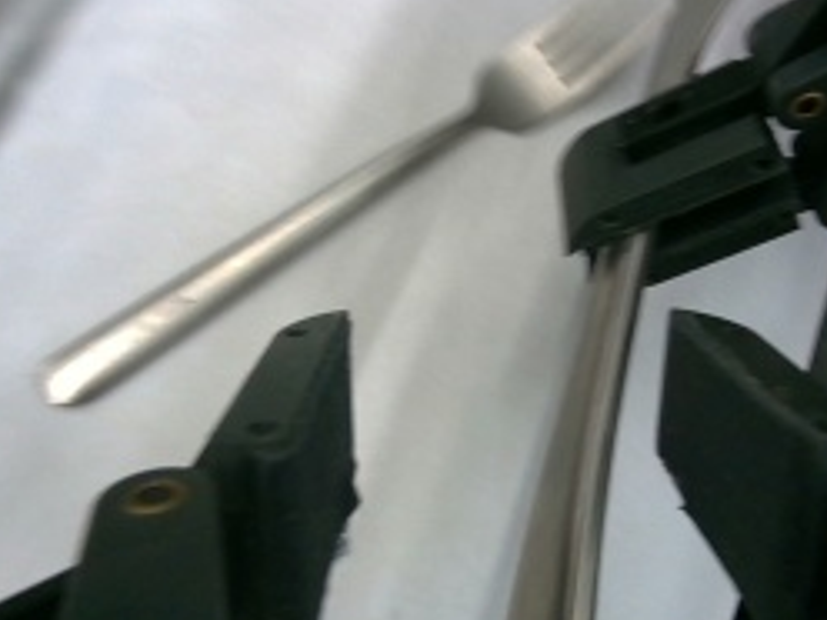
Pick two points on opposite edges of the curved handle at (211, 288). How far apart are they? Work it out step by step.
Real size ≈ 12.8 cm
Edge pixels: (43, 394), (473, 125)
Apparent size = √((473 - 43)² + (394 - 125)²) = 507 px
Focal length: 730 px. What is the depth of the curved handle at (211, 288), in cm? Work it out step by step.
Distance = focal length × real size / apparent size = 730 × 12.8 / 507 = 18.4 cm
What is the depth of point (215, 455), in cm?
7.3
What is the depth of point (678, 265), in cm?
14.2
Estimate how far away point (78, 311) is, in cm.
17.3
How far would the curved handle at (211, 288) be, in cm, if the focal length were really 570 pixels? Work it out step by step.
Distance = focal length × real size / apparent size = 570 × 12.8 / 507 = 14.4 cm
